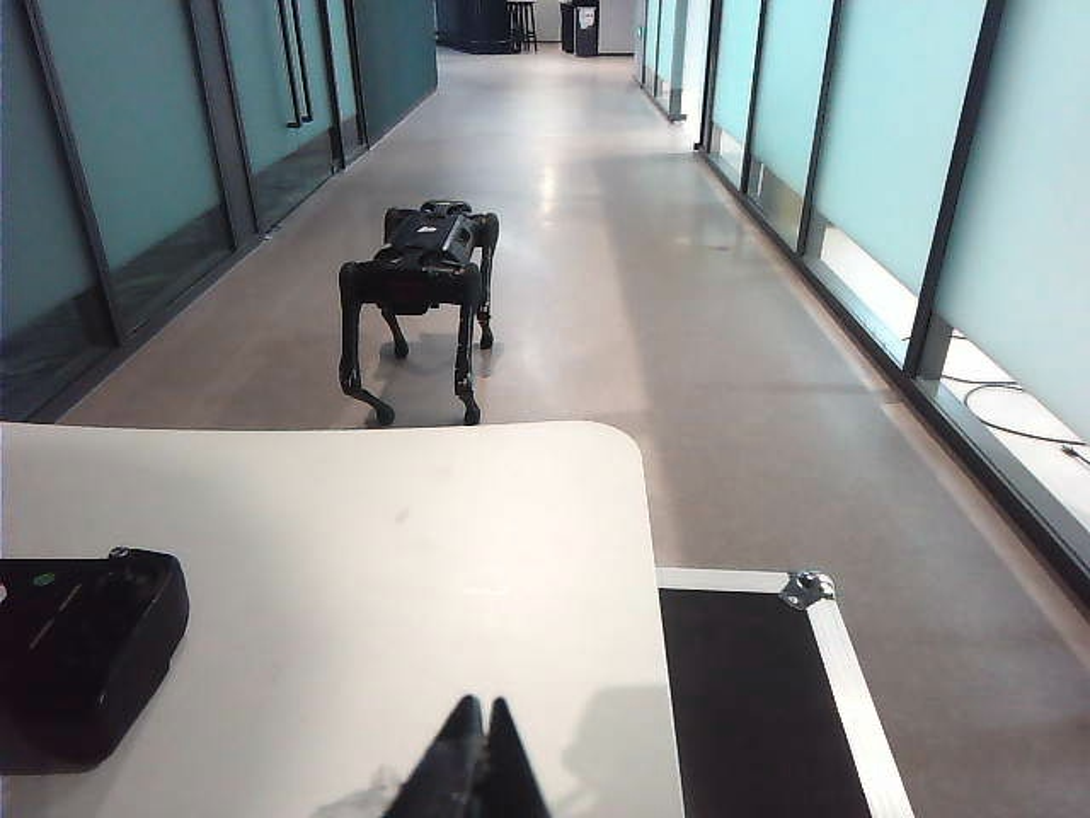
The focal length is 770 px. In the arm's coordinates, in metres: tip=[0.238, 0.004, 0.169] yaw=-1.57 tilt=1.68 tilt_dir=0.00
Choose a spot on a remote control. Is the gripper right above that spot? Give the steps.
Remote control: at (82, 645)
Where the gripper would land: below the picture
Gap right in the picture ≈ -0.212 m
Gap up in the picture ≈ 0.200 m
Picture right, in the arm's axes = (cos(yaw), sin(yaw)) = (cos(-1.57), sin(-1.57)) = (0.001, -1.000)
Picture up, in the arm's axes = (-sin(yaw), cos(yaw)) = (1.000, 0.001)
Move = gap right * picture right + gap up * picture up = -0.212 * (0.001, -1.000) + 0.200 * (1.000, 0.001) = (0.200, 0.212) m
Goal = tip + move = (0.238, 0.004) + (0.200, 0.212) = (0.438, 0.216) m
Distance to move = sqrt(0.200^2 + 0.212^2) = 0.291 m
Lined up (within 0.02 m)? 0.291 >= 0.02, so no
